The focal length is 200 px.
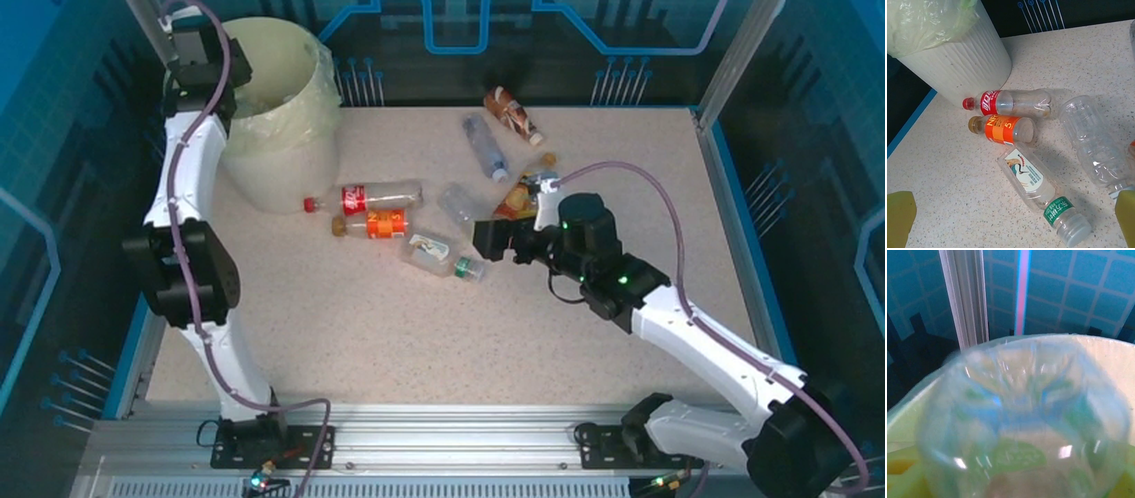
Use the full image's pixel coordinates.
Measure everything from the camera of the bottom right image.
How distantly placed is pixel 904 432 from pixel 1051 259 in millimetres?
229

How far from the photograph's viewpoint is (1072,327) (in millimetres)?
274

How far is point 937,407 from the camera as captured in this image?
0.421 feet

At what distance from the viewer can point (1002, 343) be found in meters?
0.156

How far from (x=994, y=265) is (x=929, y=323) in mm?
117

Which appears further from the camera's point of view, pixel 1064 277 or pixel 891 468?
pixel 1064 277

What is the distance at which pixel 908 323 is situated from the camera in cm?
25.1

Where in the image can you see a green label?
(1019,455)

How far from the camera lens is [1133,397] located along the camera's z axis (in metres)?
0.190

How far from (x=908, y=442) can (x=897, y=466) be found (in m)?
0.051

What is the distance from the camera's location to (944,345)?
323 mm

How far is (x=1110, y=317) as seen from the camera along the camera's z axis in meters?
0.240

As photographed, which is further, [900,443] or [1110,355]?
[1110,355]

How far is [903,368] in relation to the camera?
0.273m

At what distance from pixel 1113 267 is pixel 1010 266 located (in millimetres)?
125

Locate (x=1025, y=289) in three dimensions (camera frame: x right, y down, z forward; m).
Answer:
(0.020, -0.115, 0.271)

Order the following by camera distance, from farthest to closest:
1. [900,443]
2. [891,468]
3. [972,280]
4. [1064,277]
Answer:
[972,280], [1064,277], [900,443], [891,468]

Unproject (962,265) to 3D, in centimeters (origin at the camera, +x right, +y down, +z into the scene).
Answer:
(-6.3, -14.3, 26.6)
